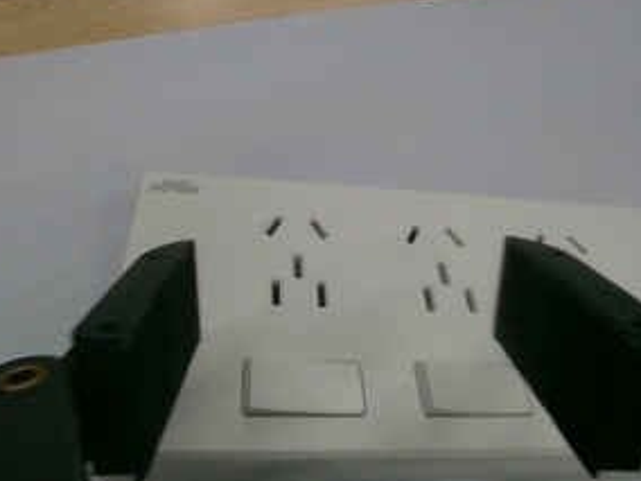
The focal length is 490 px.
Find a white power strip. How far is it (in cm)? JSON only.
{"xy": [353, 385], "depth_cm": 11.9}
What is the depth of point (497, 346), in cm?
13.3
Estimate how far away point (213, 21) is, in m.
0.294
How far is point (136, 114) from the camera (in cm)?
20.4
